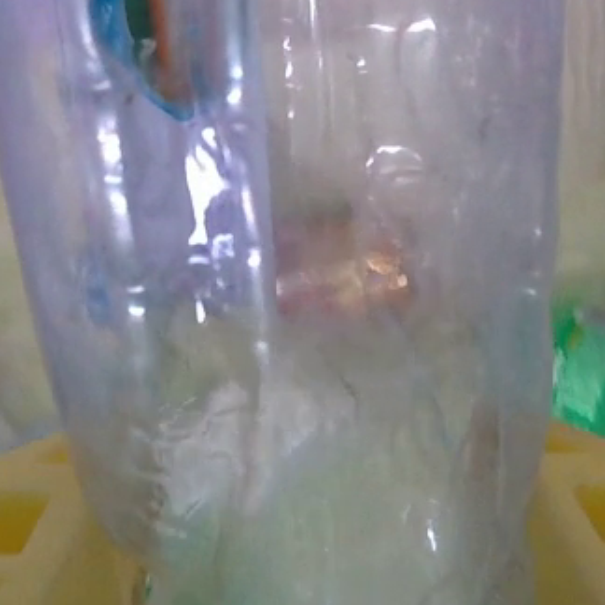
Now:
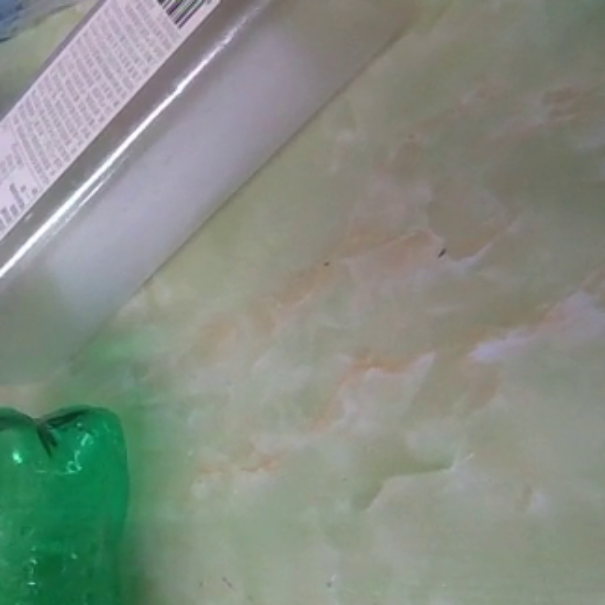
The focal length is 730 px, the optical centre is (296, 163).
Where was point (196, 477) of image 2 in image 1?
out of view
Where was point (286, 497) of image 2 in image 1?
out of view
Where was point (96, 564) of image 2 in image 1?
out of view
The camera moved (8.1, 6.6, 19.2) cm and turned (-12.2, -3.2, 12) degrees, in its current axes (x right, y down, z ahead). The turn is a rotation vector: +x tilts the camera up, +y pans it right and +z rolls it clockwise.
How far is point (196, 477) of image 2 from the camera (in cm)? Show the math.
In image 1: out of view, so can't triangulate
Depth ≈ 21.9 cm
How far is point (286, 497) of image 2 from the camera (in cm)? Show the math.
In image 1: out of view, so can't triangulate
Depth ≈ 20.3 cm
